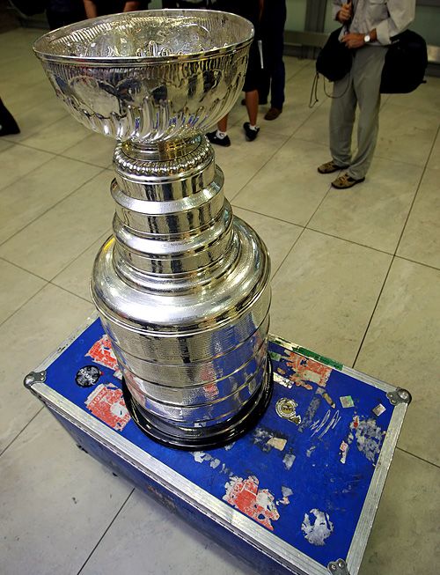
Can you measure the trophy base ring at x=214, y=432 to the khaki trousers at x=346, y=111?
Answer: Approx. 2.2 meters.
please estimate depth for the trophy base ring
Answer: Approx. 1.4 meters.
